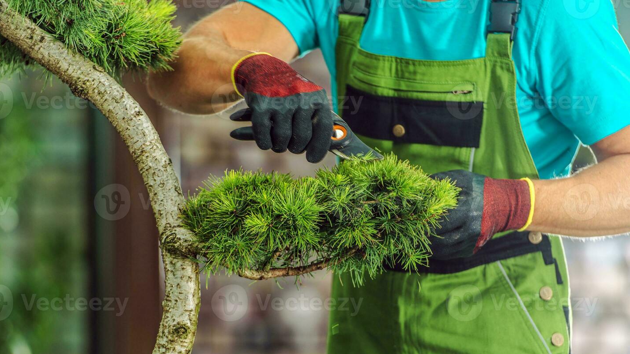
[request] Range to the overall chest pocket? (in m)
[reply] 1.407
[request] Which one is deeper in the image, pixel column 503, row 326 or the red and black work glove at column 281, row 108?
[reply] pixel column 503, row 326
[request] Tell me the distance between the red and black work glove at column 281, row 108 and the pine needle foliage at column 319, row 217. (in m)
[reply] 0.172
